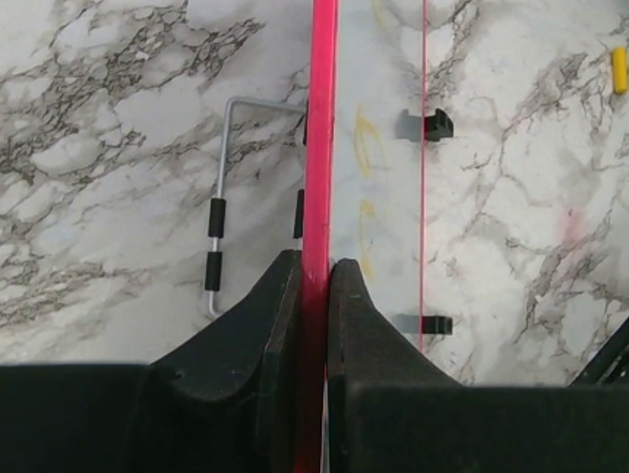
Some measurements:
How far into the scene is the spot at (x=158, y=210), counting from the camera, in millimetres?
381 mm.

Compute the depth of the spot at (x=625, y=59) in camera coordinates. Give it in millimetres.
519 mm.

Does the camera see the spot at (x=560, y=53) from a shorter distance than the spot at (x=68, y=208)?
Nope.

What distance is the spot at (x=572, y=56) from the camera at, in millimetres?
508 mm.

